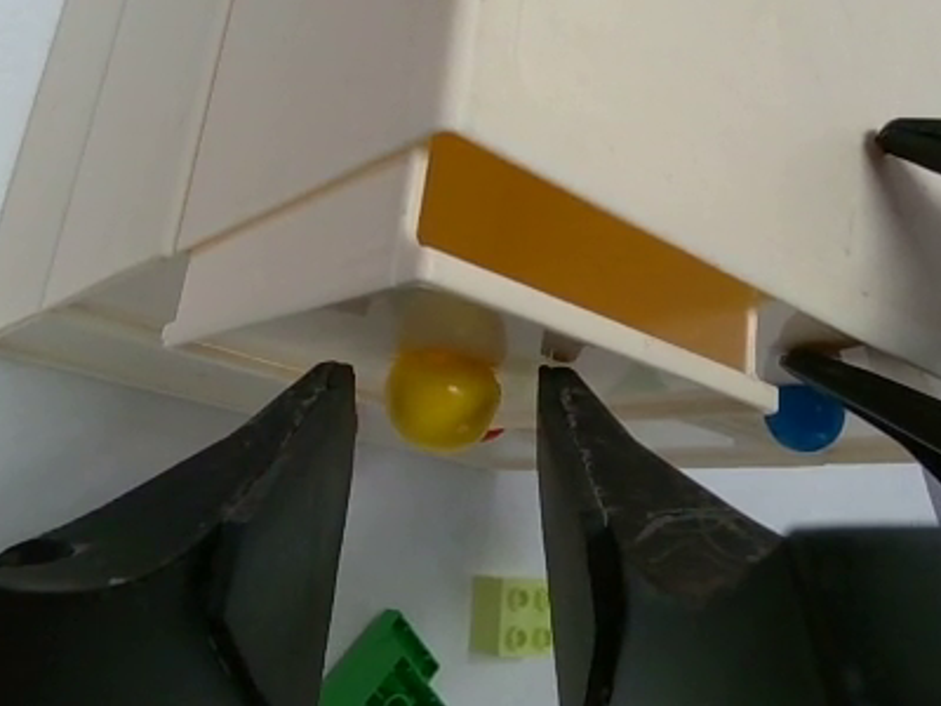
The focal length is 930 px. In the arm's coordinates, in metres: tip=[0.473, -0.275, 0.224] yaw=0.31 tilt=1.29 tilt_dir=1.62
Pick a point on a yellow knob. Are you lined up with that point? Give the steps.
Yellow knob: pixel (443, 391)
Going straight down, the gripper lands at: (429, 388)
Offset right in the picture ≈ 0.003 m
Offset up in the picture ≈ -0.001 m
Picture right, in the arm's axes = (cos(yaw), sin(yaw)) = (cos(0.31), sin(0.31)) = (0.952, 0.305)
Picture up, in the arm's axes = (-sin(yaw), cos(yaw)) = (-0.305, 0.952)
Move = offset right · picture right + offset up · picture up = 0.003 · (0.952, 0.305) + (-0.001) · (-0.305, 0.952) = (0.003, 0.000) m
New position = tip + move = (0.473, -0.275) + (0.003, 0.000) = (0.476, -0.275) m
Distance to move = √(0.003² + 0.000²) = 0.003 m
Lined up (within 0.02 m)? 0.003 < 0.02, so yes
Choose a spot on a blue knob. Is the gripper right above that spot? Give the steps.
Blue knob: pixel (805, 417)
Going straight down, the gripper lands at: (429, 388)
Offset right in the picture ≈ 0.110 m
Offset up in the picture ≈ 0.006 m, ignoring height (the point only appears below the landing spot because of the viewpoint)
Picture right, in the arm's axes = (cos(yaw), sin(yaw)) = (cos(0.31), sin(0.31)) = (0.952, 0.305)
Picture up, in the arm's axes = (-sin(yaw), cos(yaw)) = (-0.305, 0.952)
Move = offset right · picture right + offset up · picture up = 0.110 · (0.952, 0.305) + 0.006 · (-0.305, 0.952) = (0.103, 0.039) m
New position = tip + move = (0.473, -0.275) + (0.103, 0.039) = (0.576, -0.236) m
Distance to move = √(0.103² + 0.039²) = 0.110 m
Lined up (within 0.02 m)? 0.110 ≥ 0.02, so no
